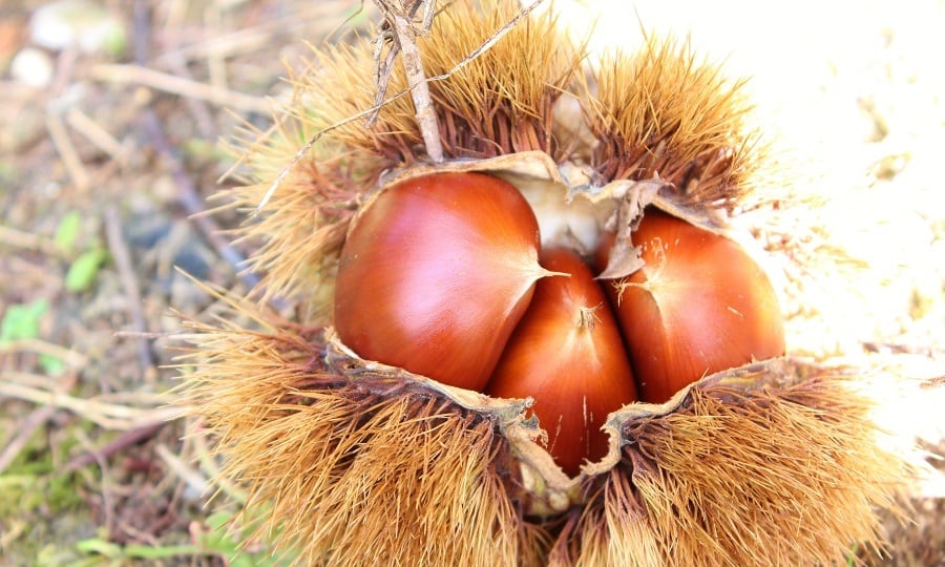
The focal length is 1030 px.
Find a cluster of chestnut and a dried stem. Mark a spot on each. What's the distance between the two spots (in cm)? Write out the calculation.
Cluster of chestnut: pixel (545, 305), depth ~ 12.9 cm
Dried stem: pixel (419, 87), depth ~ 12.6 cm
Gap in the image plane ~ 3.1 cm
Depth gap = 12.9 - 12.6 = 0.3 cm
Total distance = sqrt(gap in the image plane**2 + depth gap**2) = sqrt(3.1**2 + 0.3**2) = 3.1 cm
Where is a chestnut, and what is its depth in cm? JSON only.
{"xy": [567, 361], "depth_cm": 12.4}
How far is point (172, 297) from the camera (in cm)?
18.9
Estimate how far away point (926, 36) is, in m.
0.16
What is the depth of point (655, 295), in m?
0.12
